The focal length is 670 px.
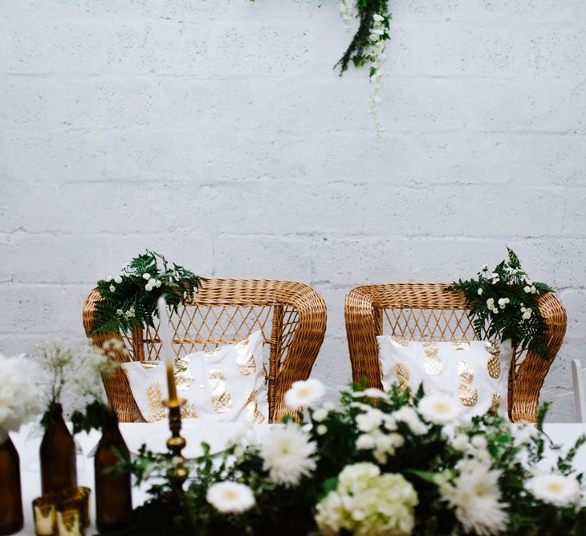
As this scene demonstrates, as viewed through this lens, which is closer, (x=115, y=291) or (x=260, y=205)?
(x=115, y=291)

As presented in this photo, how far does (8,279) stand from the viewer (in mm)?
2223

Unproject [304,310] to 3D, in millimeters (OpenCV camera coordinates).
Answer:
(30, 110, 1748)

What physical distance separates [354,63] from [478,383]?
1086mm

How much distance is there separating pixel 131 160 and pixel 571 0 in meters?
1.51

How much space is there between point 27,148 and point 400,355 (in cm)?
138

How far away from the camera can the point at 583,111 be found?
86.2 inches

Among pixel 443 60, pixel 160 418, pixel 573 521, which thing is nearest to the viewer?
pixel 573 521

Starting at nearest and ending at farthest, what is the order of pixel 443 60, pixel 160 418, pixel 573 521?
pixel 573 521, pixel 160 418, pixel 443 60

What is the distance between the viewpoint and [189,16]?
7.01 ft

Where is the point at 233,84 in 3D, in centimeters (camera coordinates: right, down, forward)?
(-19, -59, 216)

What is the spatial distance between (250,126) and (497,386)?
1.11m

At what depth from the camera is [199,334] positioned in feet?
6.64

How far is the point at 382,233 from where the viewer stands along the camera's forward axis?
7.27ft

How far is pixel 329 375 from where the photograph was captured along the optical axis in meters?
2.25

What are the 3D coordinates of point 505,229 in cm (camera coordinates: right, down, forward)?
(71, -13, 222)

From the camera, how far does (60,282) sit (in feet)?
7.31

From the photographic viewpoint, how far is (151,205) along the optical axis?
2.20m

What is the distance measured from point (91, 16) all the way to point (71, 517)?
5.65 ft

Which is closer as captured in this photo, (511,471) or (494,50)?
(511,471)

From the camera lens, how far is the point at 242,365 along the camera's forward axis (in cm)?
176

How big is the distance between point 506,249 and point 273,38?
1035mm
